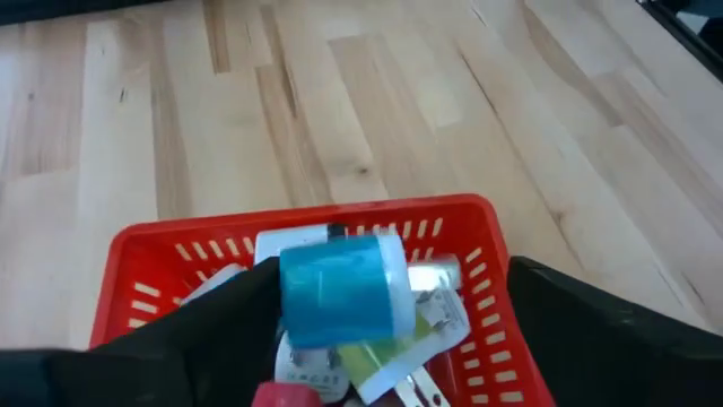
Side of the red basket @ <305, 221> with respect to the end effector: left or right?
left
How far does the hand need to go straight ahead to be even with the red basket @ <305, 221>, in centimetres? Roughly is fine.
4
